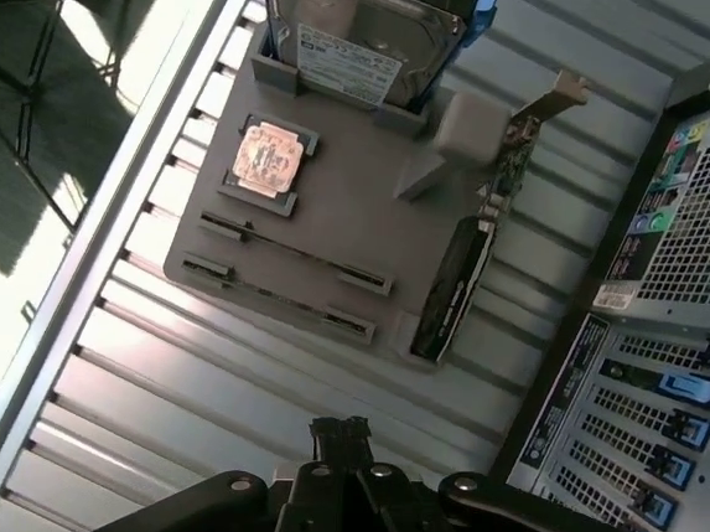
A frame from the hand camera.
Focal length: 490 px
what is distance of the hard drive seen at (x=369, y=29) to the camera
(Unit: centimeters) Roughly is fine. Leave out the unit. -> 25
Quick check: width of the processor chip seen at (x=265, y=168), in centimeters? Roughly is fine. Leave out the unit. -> 4
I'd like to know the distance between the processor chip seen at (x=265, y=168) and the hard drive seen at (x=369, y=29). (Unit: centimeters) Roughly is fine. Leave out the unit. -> 13
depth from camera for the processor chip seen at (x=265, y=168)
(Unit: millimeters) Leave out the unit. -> 350
